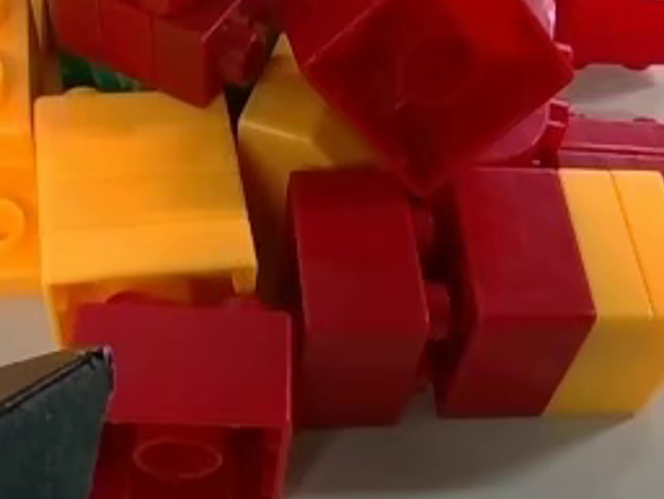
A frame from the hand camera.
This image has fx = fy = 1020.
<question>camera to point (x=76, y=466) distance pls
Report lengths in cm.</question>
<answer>9.0</answer>
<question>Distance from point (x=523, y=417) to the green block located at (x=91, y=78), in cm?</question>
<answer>9.0</answer>
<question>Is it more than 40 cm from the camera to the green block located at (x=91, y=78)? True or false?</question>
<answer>false</answer>
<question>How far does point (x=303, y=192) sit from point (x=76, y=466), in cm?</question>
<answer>7.1</answer>
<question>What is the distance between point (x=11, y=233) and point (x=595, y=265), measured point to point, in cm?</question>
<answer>9.1</answer>
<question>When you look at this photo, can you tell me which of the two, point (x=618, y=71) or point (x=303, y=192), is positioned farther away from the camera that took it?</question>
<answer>point (x=618, y=71)</answer>
